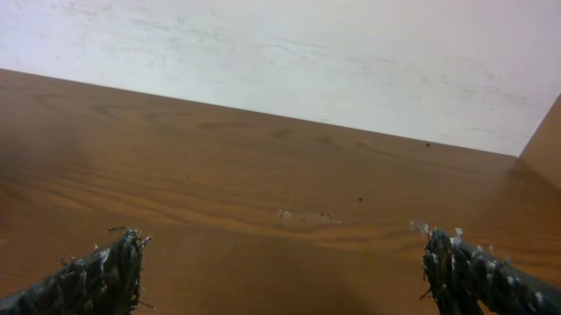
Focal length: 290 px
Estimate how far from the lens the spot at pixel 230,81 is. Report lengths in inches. Somewhere near 22.6 in.
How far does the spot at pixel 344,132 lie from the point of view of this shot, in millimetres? 592 mm from the camera.
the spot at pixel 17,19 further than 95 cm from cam No.
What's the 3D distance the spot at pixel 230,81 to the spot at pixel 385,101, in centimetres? 31.7 cm
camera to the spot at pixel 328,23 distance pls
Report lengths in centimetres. 51.6 cm or so.
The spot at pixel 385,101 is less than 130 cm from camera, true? Yes.
